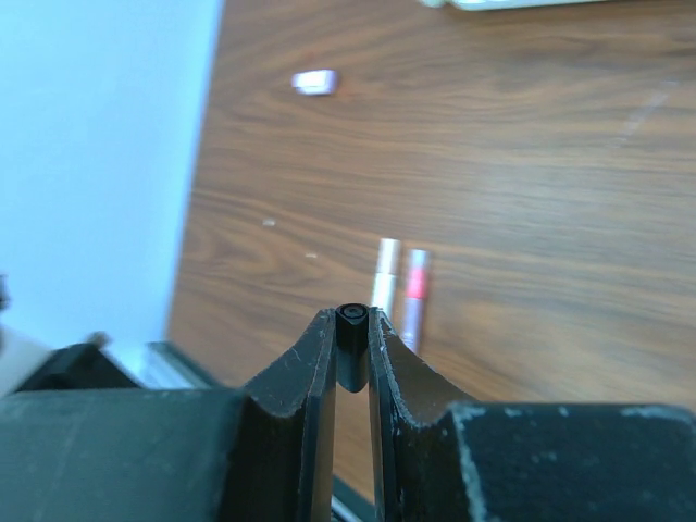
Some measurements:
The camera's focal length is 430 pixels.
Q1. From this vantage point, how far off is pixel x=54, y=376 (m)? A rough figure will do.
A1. ~0.21 m

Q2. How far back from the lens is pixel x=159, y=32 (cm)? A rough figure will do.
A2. ~61 cm

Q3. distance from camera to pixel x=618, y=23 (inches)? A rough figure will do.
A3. ~10 in

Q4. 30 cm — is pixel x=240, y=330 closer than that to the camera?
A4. no

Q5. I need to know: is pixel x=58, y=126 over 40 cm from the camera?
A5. yes

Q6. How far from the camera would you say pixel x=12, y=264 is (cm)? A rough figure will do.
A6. ~55 cm

